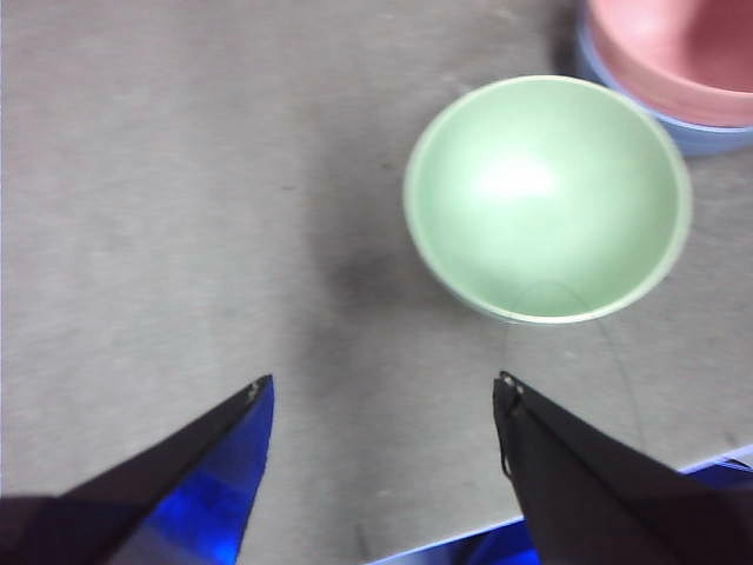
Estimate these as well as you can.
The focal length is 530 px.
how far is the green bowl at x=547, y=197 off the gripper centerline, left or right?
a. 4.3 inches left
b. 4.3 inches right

b.

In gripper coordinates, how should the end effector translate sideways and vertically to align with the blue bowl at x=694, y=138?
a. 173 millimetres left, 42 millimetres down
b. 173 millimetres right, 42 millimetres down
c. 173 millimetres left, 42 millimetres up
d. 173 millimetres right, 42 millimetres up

d.

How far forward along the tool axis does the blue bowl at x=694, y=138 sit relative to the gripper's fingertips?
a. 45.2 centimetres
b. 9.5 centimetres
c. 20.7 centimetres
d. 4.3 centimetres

c.

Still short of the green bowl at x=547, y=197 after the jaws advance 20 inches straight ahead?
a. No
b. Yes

a.

